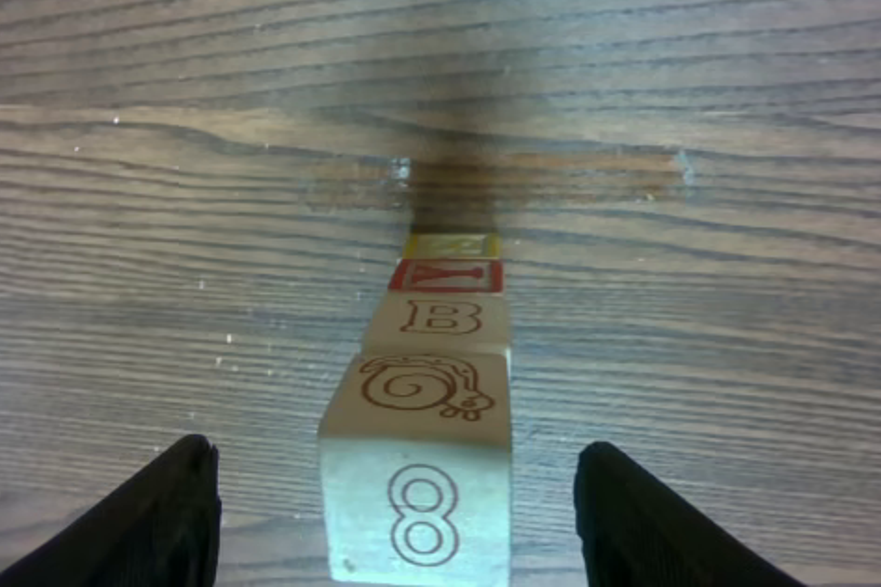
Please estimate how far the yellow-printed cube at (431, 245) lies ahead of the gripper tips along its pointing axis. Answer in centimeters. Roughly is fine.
11

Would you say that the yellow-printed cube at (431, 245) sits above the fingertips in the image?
yes

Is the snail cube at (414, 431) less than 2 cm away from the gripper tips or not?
yes

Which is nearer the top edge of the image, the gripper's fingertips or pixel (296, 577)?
the gripper's fingertips

